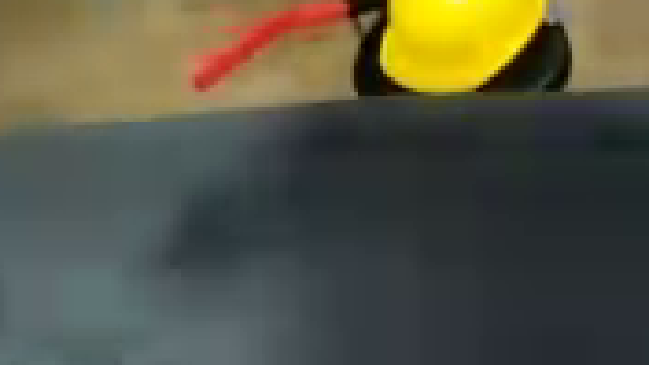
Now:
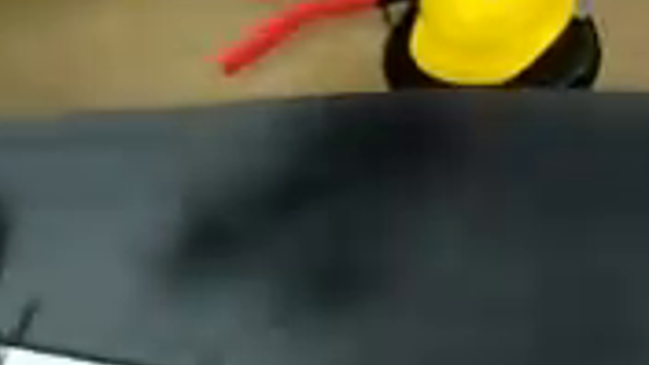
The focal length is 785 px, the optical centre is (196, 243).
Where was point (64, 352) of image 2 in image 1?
out of view
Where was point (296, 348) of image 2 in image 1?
[243, 356]
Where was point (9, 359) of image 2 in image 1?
out of view
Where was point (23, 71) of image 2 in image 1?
[0, 92]
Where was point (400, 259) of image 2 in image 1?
[345, 266]
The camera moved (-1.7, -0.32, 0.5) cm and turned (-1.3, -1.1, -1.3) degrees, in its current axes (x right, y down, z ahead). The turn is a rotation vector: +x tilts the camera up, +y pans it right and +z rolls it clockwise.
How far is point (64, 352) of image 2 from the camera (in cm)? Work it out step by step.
Same point in image 1: out of view, so can't triangulate
Estimated depth: about 37.2 cm
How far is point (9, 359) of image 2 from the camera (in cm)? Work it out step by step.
Same point in image 1: out of view, so can't triangulate
Estimated depth: about 37.2 cm
